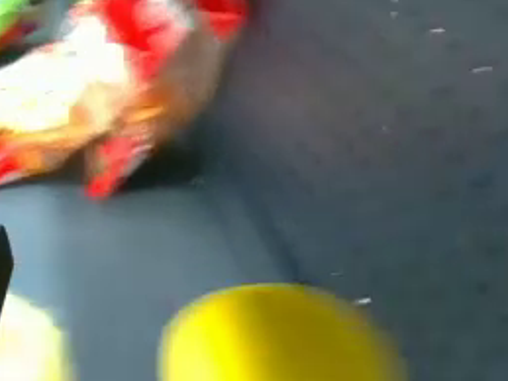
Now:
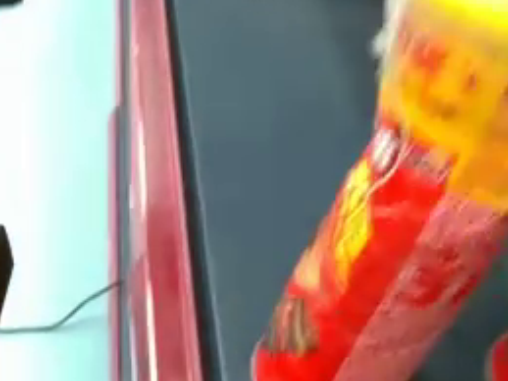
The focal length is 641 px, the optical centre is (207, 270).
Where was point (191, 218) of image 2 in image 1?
out of view
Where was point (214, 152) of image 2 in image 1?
out of view
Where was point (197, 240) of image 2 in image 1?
out of view
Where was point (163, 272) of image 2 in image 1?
out of view
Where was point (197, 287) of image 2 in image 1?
out of view
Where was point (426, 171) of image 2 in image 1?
out of view
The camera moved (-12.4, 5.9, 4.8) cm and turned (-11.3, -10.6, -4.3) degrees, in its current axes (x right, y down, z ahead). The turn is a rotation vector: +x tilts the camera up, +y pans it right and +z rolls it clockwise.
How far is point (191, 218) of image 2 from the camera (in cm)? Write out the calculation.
Same point in image 1: out of view, so can't triangulate
Estimated depth ≈ 37.7 cm
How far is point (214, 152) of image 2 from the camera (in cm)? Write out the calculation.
Same point in image 1: out of view, so can't triangulate
Estimated depth ≈ 41.4 cm
